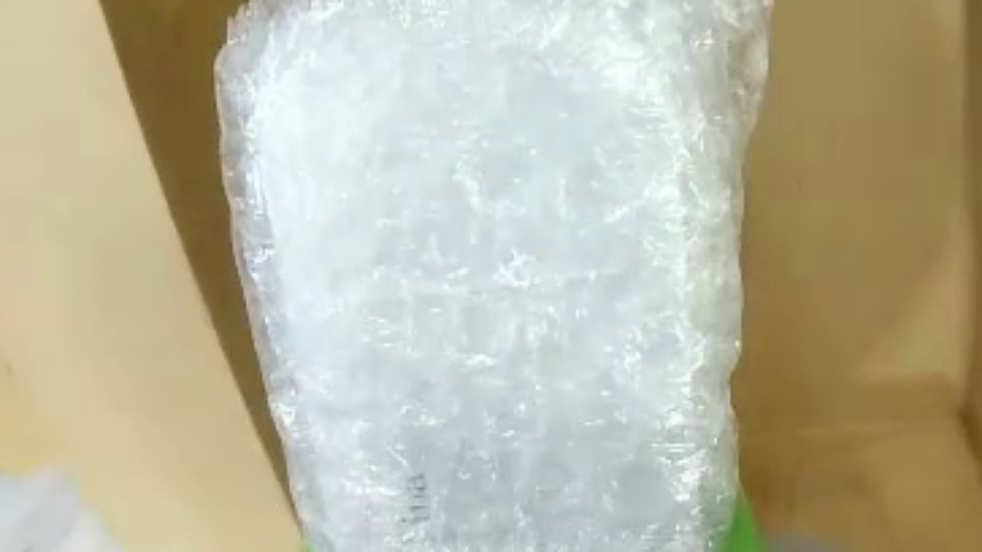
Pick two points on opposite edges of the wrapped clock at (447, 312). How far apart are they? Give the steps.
Physical span ≈ 5.4 cm
Edges: (251, 309), (740, 318)
Span in pixels = √((740 - 251)² + (318 - 309)²) = 489 px
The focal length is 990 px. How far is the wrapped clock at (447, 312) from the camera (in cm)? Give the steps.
Depth = focal length · physical span / span in pixels = 990 · 5.4 / 489 = 10.9 cm
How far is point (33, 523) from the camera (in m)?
1.35
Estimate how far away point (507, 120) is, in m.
0.10
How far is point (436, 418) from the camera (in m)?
0.11
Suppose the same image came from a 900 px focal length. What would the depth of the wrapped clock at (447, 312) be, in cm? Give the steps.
Depth = focal length · physical span / span in pixels = 900 · 5.4 / 489 = 9.9 cm
